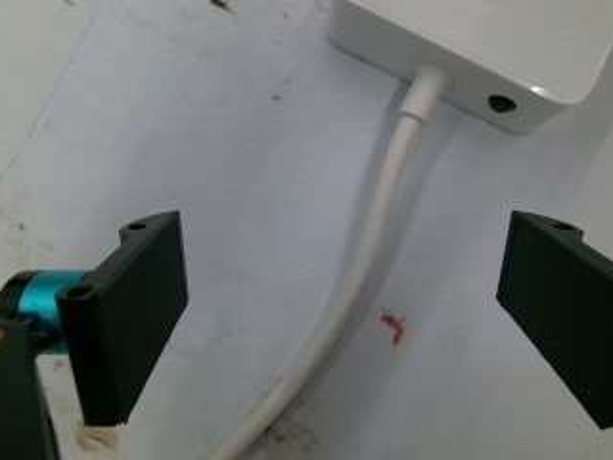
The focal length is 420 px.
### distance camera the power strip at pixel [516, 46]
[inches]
4.9

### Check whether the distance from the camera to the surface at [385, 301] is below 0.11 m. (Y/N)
N

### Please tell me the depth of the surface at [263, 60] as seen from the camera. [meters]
0.154

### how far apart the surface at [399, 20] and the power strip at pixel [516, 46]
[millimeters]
36

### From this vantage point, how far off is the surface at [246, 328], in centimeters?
14.9

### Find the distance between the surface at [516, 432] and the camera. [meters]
0.146

